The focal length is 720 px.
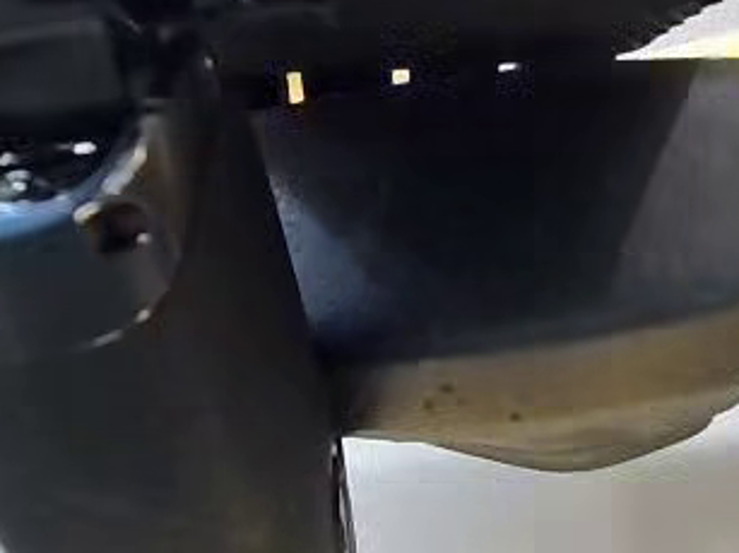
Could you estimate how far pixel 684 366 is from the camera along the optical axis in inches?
3.45

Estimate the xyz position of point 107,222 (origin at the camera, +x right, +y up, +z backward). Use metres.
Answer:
(-0.020, 0.004, -0.056)

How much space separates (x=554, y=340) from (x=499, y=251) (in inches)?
0.47

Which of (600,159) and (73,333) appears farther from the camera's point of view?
(600,159)

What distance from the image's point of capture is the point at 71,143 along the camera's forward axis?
6.0 centimetres

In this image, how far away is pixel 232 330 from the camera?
68mm

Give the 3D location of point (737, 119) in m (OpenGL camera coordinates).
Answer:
(0.042, 0.018, -0.083)

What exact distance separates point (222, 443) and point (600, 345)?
0.142 ft

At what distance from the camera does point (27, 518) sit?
70 millimetres

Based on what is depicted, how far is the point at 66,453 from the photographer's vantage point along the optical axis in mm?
67

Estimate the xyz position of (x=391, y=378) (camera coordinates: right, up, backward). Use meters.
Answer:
(0.002, -0.012, -0.085)

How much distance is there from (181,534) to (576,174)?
0.191ft

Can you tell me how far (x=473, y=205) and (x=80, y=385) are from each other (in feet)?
0.153

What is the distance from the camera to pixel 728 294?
3.27 inches

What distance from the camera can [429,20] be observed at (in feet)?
0.214

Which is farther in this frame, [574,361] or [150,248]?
[574,361]

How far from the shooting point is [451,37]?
0.227ft

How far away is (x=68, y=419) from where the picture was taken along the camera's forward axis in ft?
0.212

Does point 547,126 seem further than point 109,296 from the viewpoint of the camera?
Yes

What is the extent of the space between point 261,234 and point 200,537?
0.031 metres

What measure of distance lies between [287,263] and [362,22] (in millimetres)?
25
